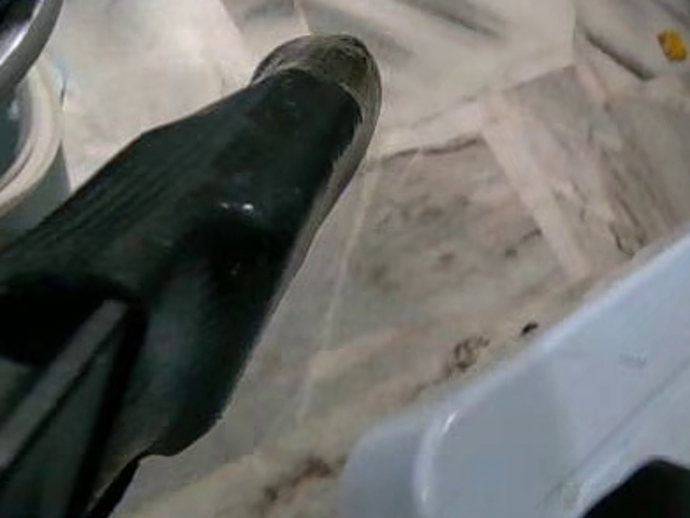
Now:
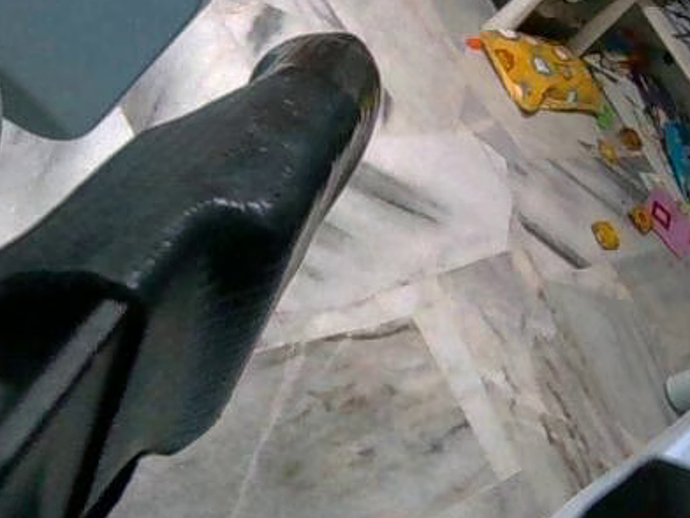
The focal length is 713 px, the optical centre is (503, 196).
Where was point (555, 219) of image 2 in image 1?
[619, 30]
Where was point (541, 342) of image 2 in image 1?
[608, 154]
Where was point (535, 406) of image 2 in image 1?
[604, 214]
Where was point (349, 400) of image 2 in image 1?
[426, 210]
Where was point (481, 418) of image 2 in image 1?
[552, 226]
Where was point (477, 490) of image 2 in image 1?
[551, 291]
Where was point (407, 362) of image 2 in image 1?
[478, 174]
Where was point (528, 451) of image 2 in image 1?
[599, 256]
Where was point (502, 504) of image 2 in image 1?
[575, 303]
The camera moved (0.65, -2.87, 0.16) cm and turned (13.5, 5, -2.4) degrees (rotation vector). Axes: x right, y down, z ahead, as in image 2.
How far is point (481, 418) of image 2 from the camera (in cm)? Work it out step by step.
Same point in image 1: (552, 226)
Lens distortion: small
Corrected for the turn = (552, 226) rotated by (-13.5, -5, 2.4) degrees = (485, 400)
Shift in y = 400 - 418 = -18 px
Pixels from centre = 400 - 196 = 204 px
Depth = (focal length * move down - pixels from centre * move ahead) / shift = (713 * (-2.87) - 204 * 0.16) / (-18) = (-2046.31 - 32.64) / (-18) = -2078.95 / (-18) = 115.5 cm
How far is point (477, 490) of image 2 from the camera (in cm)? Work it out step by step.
Same point in image 1: (551, 291)
Lens distortion: small
Corrected for the turn = (551, 291) rotated by (-13.5, -5, 2.4) degrees = (482, 471)
Shift in y = 471 - 490 = -19 px
Pixels from centre = 471 - 196 = 275 px
Depth = (focal length * move down - pixels from centre * move ahead) / shift = (713 * (-2.87) - 275 * 0.16) / (-19) = (-2046.31 - 44) / (-19) = -2090.31 / (-19) = 110.0 cm
